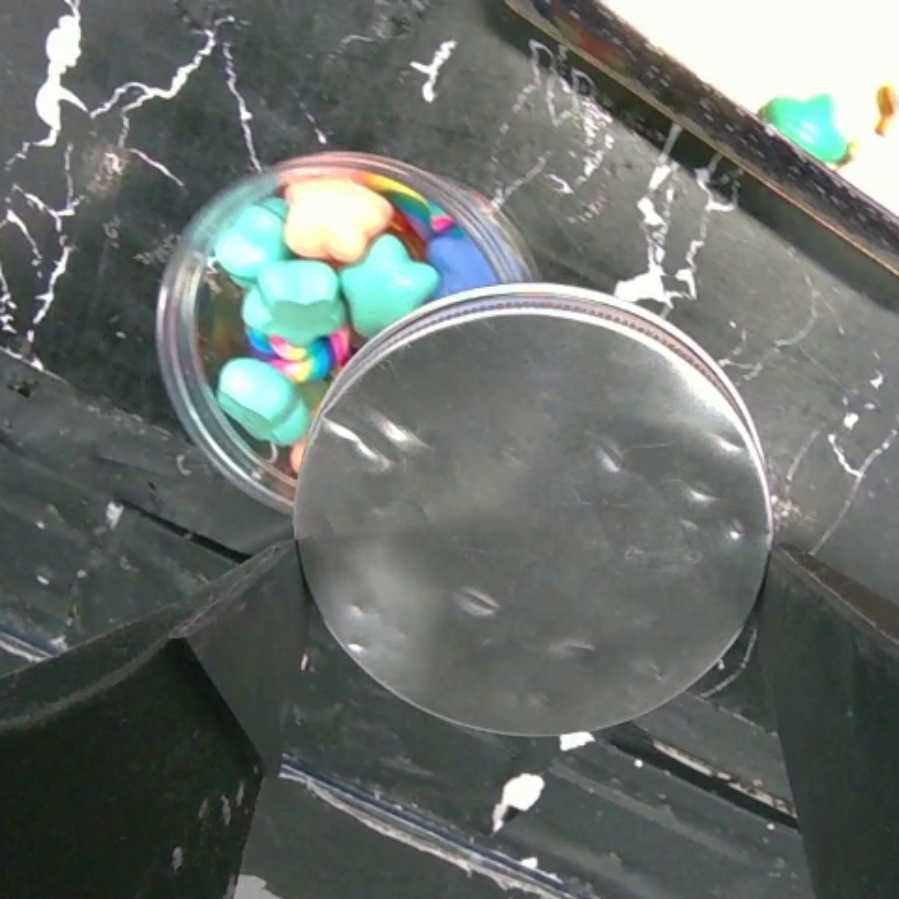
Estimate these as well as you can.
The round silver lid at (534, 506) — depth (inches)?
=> 5.4in
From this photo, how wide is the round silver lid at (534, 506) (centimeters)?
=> 7.9cm
